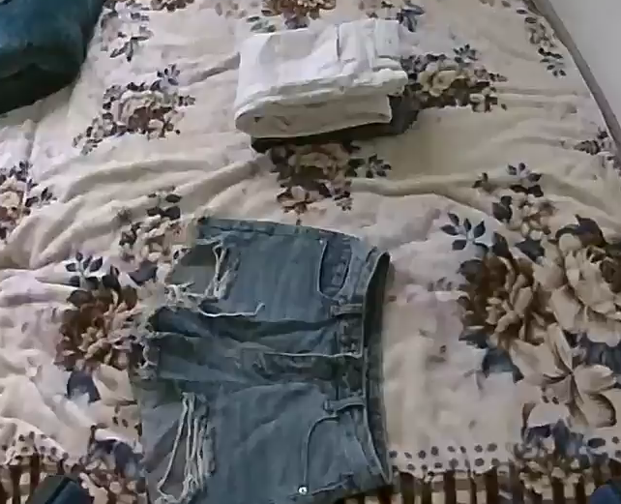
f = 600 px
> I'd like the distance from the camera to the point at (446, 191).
92.5 centimetres
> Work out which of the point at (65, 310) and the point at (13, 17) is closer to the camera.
the point at (65, 310)
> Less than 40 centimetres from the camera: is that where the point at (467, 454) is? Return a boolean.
false
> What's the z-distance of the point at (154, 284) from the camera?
86.9 centimetres
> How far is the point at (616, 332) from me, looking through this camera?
77.2 centimetres
